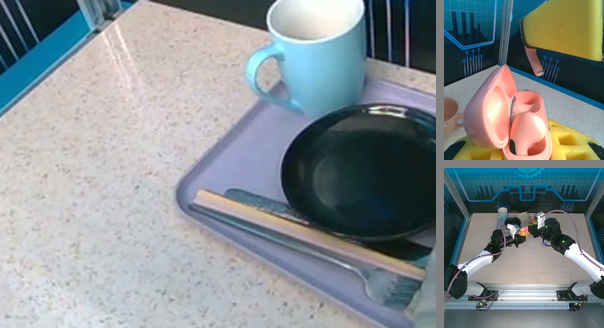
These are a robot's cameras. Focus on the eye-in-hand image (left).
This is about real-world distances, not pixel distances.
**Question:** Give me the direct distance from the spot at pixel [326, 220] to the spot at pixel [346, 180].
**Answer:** The vector from the spot at pixel [326, 220] to the spot at pixel [346, 180] has a length of 4.8 centimetres.

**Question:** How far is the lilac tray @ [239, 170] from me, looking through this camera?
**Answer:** The lilac tray @ [239, 170] lies at roughly 59.0 centimetres from the camera.

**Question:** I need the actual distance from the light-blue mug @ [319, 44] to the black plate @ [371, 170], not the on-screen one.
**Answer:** The straight-line distance between the light-blue mug @ [319, 44] and the black plate @ [371, 170] is 11.2 centimetres.

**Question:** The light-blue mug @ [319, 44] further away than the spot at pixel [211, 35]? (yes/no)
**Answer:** No

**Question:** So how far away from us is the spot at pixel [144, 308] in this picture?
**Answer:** Measured from the camera, the spot at pixel [144, 308] is 52.0 centimetres away.

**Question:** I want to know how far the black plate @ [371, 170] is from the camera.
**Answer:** The image puts the black plate @ [371, 170] at a depth of 54.4 centimetres.

